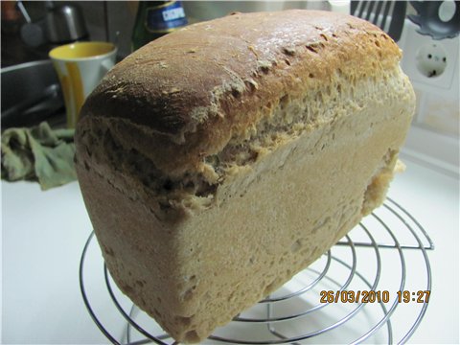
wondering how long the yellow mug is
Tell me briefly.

3.8 inches, roughly.

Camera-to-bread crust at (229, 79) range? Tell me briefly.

I'd estimate 17.6 inches.

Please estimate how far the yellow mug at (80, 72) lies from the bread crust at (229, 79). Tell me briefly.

About 13.8 inches.

